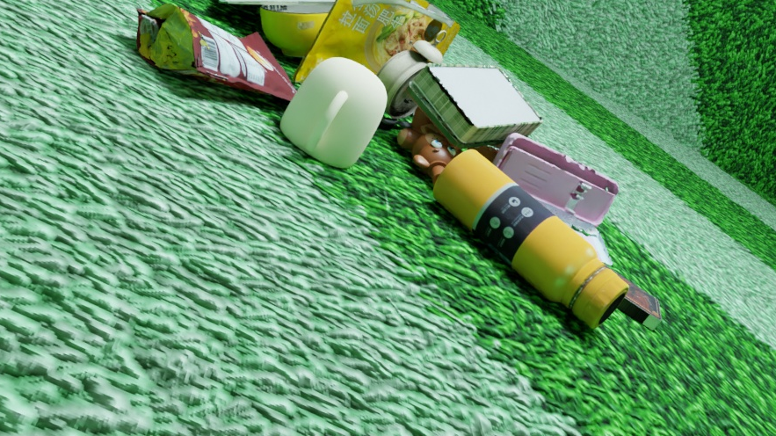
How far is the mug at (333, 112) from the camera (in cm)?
86.7
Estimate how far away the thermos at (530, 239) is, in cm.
89.4
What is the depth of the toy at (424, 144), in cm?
102.3
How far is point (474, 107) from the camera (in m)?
1.057
